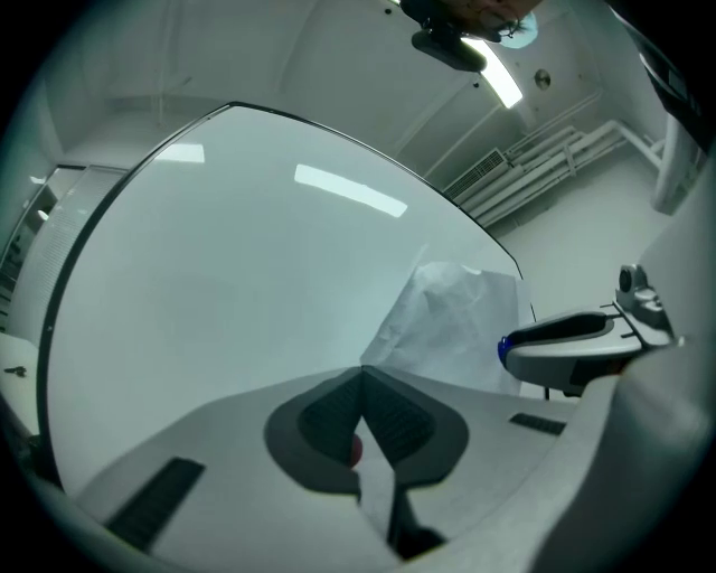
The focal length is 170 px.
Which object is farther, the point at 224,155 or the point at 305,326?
the point at 224,155

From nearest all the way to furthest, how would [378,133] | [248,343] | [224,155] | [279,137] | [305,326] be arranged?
[248,343], [305,326], [224,155], [279,137], [378,133]

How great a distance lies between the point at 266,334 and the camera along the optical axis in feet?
0.349

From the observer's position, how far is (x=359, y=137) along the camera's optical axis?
4.518 feet

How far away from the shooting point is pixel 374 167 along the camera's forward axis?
0.275m

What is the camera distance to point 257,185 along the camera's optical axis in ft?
0.488

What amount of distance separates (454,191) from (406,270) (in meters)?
1.967

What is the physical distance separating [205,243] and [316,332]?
11.6 cm

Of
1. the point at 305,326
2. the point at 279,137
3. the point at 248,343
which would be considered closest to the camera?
the point at 248,343

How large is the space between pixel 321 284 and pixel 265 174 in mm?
150

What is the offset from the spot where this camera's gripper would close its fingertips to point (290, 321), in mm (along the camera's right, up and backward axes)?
(-59, 26, -7)

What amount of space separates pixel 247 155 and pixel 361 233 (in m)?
0.180

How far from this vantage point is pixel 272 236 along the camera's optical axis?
136 mm

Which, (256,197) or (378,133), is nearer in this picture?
(256,197)

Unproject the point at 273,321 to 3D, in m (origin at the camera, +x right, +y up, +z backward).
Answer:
(-0.062, -0.026, -0.112)

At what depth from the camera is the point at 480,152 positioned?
4.099ft

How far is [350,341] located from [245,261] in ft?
0.347

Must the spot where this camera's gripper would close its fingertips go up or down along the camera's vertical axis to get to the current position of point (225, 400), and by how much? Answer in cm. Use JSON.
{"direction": "down", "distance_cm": 2.6}

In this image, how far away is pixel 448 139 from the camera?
1.260 m

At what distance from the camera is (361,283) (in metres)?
0.160

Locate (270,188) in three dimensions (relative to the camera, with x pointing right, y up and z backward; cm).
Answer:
(-9.6, 10.4, -15.4)

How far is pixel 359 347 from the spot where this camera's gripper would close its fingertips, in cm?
2.6

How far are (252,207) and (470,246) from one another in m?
0.406

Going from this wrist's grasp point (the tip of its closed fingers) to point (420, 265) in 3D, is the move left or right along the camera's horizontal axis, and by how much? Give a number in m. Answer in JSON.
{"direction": "right", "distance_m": 0.070}

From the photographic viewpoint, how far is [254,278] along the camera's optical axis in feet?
0.382

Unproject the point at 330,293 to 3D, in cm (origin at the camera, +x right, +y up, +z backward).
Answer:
(-2.5, -0.7, -14.1)
